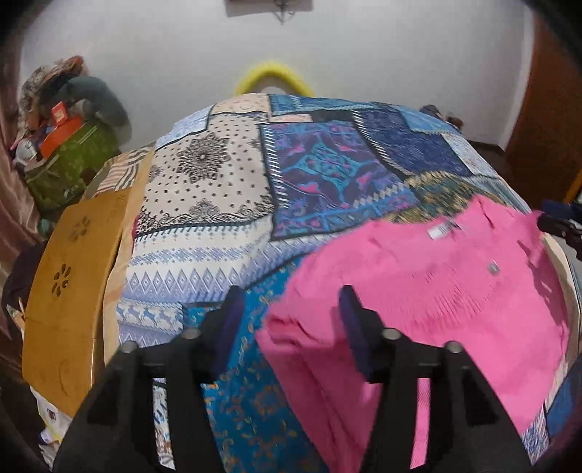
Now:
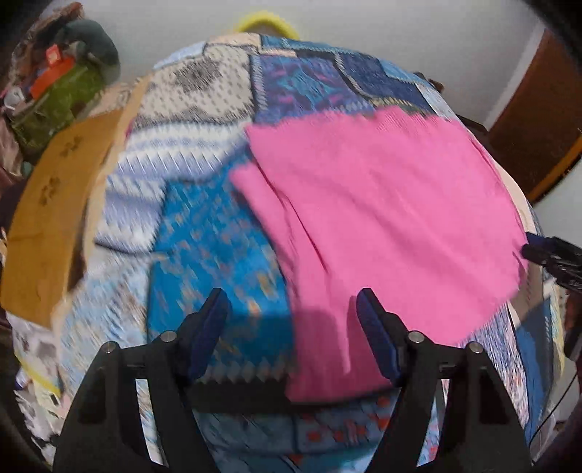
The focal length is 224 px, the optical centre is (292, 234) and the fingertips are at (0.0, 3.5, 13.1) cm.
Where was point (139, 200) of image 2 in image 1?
[156, 331]
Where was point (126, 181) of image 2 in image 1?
[137, 309]
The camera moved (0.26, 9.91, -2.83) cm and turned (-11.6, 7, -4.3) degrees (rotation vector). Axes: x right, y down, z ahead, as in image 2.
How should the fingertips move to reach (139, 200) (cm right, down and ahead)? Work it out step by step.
Match in image 1: (156, 331)
Lens distortion: too large to triangulate
Estimated depth ≈ 23.0 cm
Right of the camera ≈ -19.1 cm
Down from the camera ≈ -4.3 cm
Offset = (right, down, depth) − fingertips = (-19.1, -4.3, 23.0) − (0.0, 3.5, 13.1) = (-19.1, -7.8, 9.9) cm
Is that point where the fingertips would close? no
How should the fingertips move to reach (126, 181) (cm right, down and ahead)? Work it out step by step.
Match in image 1: (137, 309)
Lens distortion: too large to triangulate
Estimated depth ≈ 21.7 cm
Right of the camera ≈ -20.6 cm
Down from the camera ≈ -6.7 cm
Offset = (right, down, depth) − fingertips = (-20.6, -6.7, 21.7) − (0.0, 3.5, 13.1) = (-20.6, -10.2, 8.6) cm
Is that point where the fingertips would close? no
